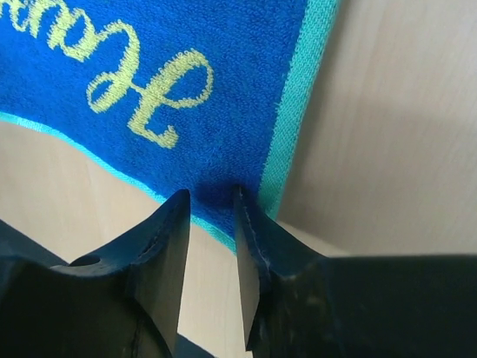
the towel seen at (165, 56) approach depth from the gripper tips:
2.8 cm.
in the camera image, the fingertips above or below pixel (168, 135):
Below.
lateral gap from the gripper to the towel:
Left: 1.6 cm.
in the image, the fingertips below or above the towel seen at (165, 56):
Below.
